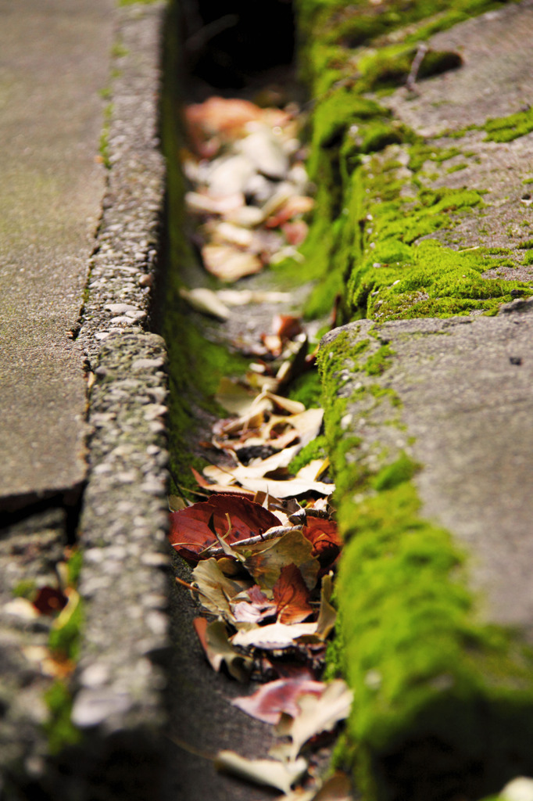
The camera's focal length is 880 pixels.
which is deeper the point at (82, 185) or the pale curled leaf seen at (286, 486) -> That's the point at (82, 185).
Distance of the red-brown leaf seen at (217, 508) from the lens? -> It's 56.7cm away.
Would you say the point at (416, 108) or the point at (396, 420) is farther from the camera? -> Farther: the point at (416, 108)
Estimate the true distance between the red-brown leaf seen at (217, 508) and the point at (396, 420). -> About 14.3cm, straight-line.
